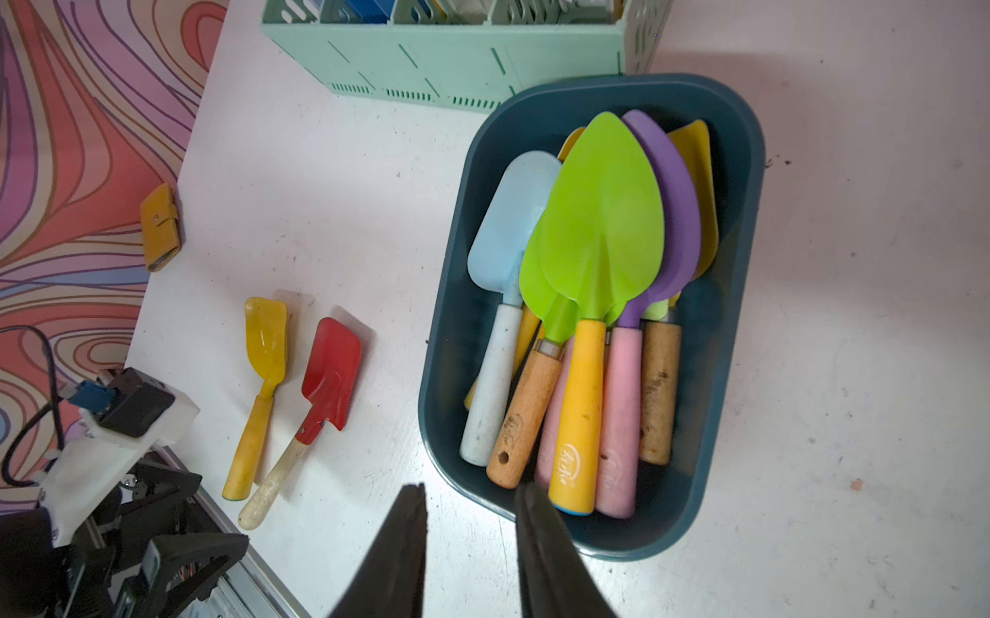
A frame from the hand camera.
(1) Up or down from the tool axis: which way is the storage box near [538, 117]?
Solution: Up
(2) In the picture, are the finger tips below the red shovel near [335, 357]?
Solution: Yes
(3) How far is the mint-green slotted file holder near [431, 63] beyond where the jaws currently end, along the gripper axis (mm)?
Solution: About 254 millimeters
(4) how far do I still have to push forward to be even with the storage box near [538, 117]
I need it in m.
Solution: About 0.200 meters
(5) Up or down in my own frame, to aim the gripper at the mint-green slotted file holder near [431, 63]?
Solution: Up
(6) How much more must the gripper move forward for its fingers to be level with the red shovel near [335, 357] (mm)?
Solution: About 222 millimeters
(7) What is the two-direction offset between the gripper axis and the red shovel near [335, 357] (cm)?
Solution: Left 14.4 centimeters and down 10.5 centimeters
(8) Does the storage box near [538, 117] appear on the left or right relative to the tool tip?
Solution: Right
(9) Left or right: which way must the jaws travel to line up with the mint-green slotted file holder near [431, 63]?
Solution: Left
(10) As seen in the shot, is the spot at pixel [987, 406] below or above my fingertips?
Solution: Above
